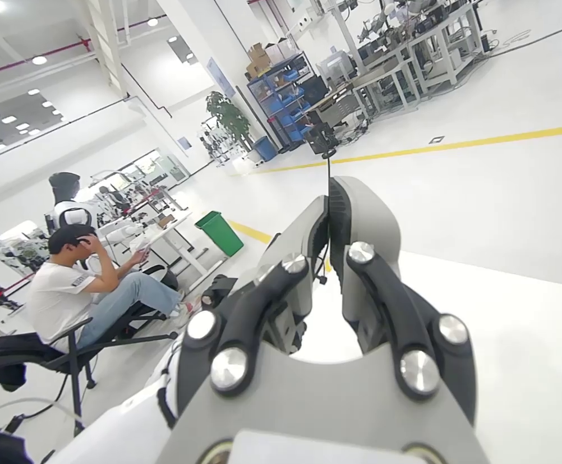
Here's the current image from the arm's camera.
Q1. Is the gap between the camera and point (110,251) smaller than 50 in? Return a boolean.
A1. false

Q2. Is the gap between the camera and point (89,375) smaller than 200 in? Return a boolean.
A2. true

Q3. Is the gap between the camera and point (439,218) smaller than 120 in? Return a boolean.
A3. true

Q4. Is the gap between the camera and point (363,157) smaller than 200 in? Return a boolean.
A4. true

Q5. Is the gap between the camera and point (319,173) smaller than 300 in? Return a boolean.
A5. true

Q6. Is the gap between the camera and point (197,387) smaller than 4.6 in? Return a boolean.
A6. true

